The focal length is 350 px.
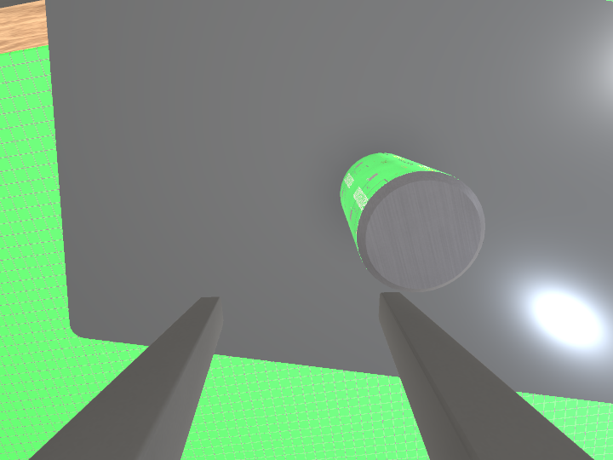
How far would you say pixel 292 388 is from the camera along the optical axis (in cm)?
35.6

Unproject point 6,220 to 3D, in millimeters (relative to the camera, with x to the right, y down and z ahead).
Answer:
(-267, -9, 309)

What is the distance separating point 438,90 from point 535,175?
0.357 feet

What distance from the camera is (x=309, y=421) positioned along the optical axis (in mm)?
368

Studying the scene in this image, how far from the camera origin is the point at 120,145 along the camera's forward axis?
0.28 m

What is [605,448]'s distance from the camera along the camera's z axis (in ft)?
1.22

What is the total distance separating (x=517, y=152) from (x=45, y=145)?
0.39 m

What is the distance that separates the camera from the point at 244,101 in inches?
10.79

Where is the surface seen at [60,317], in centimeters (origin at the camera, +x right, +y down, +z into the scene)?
(-23.8, 8.5, 33.7)

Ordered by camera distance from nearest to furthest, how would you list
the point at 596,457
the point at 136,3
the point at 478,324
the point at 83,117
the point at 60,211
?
1. the point at 136,3
2. the point at 83,117
3. the point at 60,211
4. the point at 478,324
5. the point at 596,457

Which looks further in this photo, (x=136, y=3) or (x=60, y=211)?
(x=60, y=211)

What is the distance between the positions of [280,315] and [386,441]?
0.623ft

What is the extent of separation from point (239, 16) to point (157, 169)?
0.444ft

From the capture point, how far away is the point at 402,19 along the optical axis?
25.5 cm

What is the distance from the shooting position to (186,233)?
1.006ft

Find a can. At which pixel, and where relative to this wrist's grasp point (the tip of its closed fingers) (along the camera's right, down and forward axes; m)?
[411,221], offset (0.055, -0.031, 0.053)

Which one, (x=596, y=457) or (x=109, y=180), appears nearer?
(x=109, y=180)

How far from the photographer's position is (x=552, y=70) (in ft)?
0.86
